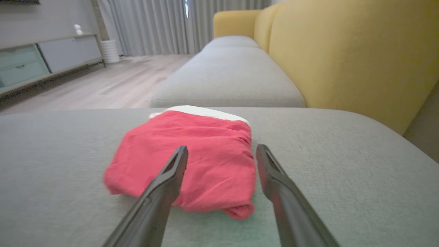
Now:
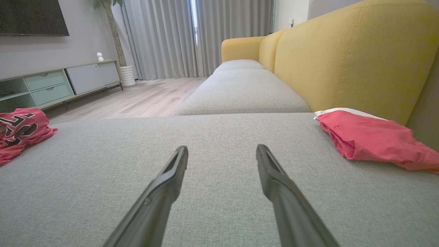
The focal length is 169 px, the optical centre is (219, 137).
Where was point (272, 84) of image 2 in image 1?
[263, 67]
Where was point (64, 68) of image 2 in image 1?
[36, 43]
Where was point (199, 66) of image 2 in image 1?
[190, 42]
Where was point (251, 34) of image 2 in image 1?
[247, 6]
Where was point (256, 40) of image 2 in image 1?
[252, 14]
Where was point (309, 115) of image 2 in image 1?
[304, 110]
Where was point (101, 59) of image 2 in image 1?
[79, 32]
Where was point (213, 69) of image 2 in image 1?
[203, 46]
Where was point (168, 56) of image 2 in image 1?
[155, 29]
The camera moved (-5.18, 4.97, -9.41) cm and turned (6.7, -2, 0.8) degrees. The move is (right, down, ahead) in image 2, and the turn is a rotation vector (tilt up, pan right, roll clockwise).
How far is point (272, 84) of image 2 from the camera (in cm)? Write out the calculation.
Match in image 1: (263, 67)
Lens distortion: small
Corrected for the turn = (263, 67) rotated by (-6.7, 2, -0.8) degrees = (267, 88)
Disparity in x = 267 - 272 = -5 px, too small to triangulate
Depth ≈ 88.3 cm
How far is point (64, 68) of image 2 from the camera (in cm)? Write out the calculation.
Match in image 1: (36, 43)
Lens distortion: too large to triangulate
Depth ≈ 188.5 cm
